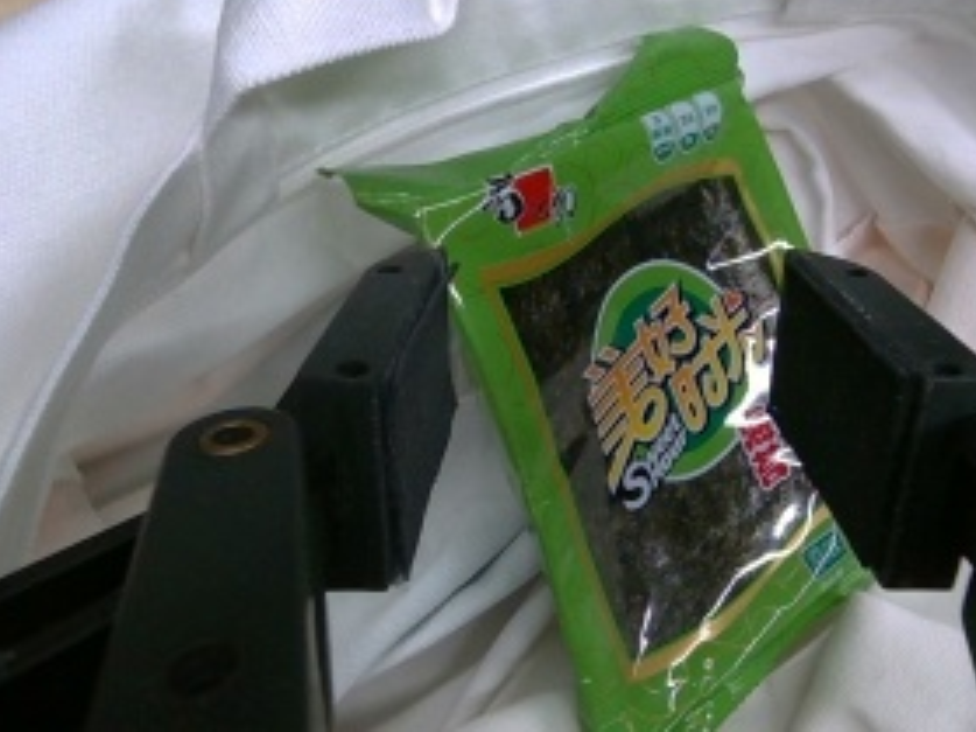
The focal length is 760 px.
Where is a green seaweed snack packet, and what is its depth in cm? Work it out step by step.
Pixel: (613, 232)
Opposite edges: (549, 135), (779, 658)
Size in the image = √((779 - 549)² + (658 - 135)²) = 571 px
True size ≈ 13.1 cm
Distance from the camera = focal length × true size / size in the image = 760 × 13.1 / 571 = 17.4 cm
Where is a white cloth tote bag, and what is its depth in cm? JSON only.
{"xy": [43, 190], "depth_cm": 13.5}
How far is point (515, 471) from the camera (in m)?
0.154
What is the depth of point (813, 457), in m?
0.103
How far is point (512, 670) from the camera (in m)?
0.178
